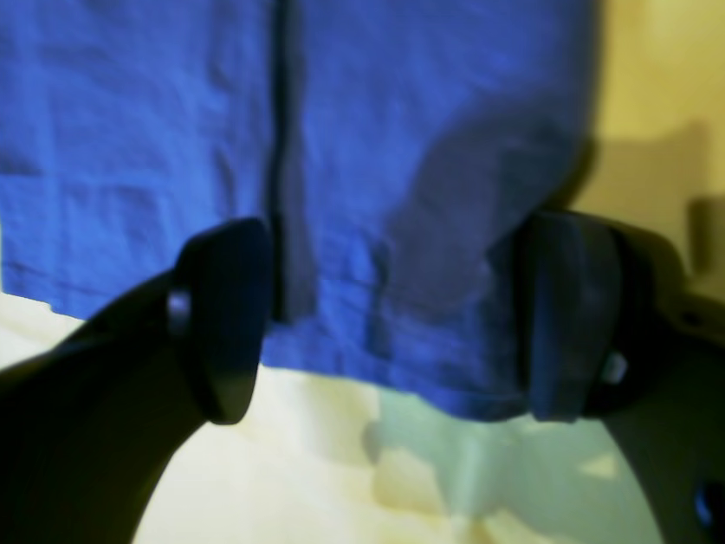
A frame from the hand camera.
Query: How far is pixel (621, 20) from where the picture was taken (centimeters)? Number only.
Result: 8.7
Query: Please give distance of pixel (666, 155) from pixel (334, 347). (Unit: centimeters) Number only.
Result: 9.4
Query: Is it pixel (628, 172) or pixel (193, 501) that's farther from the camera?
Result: pixel (193, 501)
